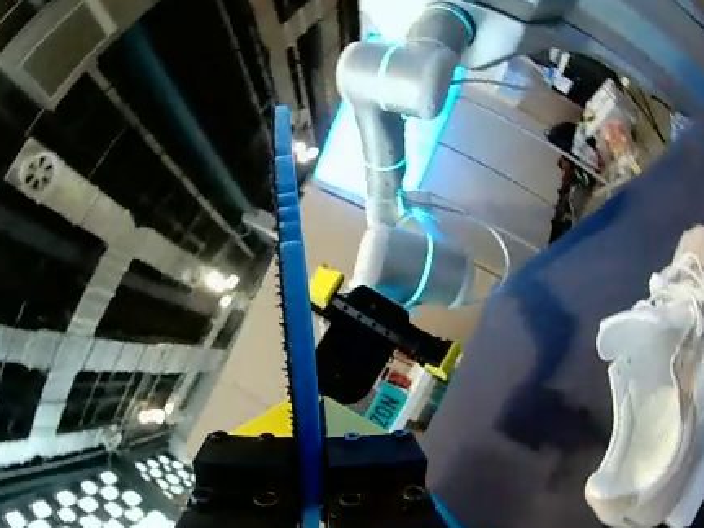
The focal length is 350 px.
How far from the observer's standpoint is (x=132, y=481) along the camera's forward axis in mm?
5687

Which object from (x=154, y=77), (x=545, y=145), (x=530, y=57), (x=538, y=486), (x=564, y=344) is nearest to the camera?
(x=538, y=486)

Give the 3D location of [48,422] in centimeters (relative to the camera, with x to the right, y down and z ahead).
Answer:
(-584.5, 316.8, 421.2)

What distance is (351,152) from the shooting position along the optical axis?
6.874ft

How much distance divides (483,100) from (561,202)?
1118mm

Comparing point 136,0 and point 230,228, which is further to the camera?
point 230,228

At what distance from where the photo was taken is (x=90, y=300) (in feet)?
15.236

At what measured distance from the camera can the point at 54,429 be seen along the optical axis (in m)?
4.389

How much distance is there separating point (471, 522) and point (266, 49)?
6.722 m

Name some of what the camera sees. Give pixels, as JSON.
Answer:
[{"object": "insole", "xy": [294, 341]}, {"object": "shoe", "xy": [677, 375]}]

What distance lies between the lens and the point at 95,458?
219.24 inches

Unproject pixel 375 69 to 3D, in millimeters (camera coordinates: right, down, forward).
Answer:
(45, -311, 490)

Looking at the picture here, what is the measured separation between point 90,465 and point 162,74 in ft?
28.129

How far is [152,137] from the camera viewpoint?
457.7 cm

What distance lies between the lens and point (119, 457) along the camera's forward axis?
19.955ft

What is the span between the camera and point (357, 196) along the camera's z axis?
2269mm

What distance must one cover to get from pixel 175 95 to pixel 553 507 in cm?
611.6

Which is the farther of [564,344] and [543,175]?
[543,175]
